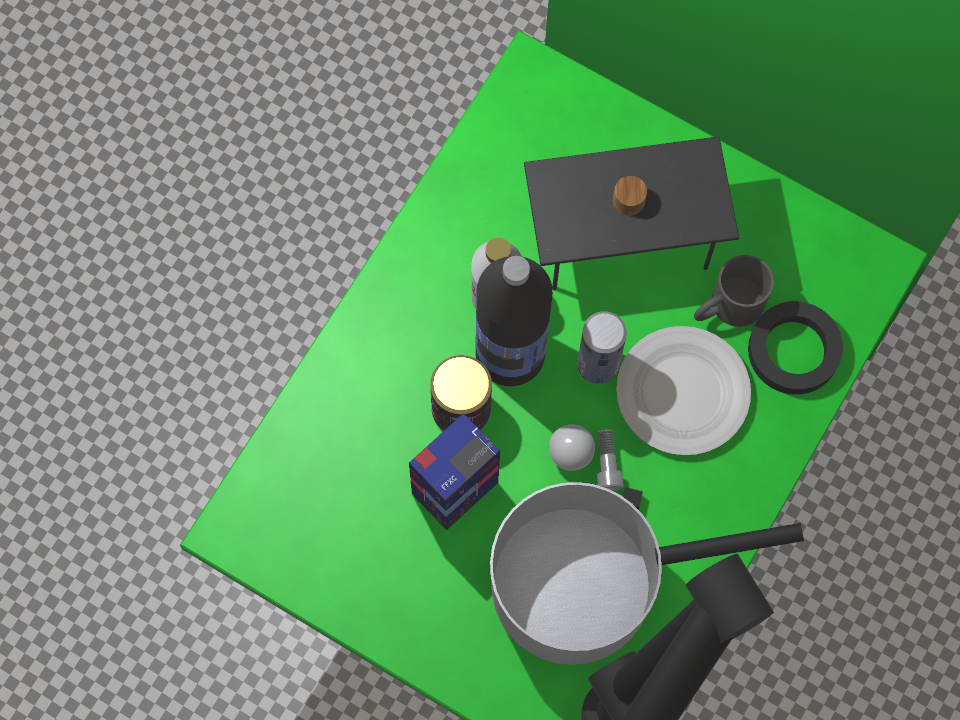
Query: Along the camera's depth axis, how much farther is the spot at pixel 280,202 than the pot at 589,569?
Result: About 92 cm further away.
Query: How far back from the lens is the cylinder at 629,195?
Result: The camera is 253 cm from the cylinder at 629,195.
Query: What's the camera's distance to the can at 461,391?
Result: About 251 cm from the camera.
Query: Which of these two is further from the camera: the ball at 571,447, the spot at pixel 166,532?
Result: The spot at pixel 166,532 is more distant.
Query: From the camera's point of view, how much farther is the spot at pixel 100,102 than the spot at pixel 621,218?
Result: It's 97 cm deeper.
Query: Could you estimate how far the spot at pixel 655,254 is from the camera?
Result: Maybe 268 cm.
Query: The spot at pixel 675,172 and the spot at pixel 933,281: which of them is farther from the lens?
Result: That's the spot at pixel 933,281.
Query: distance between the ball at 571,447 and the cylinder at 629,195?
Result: Approximately 31 cm.
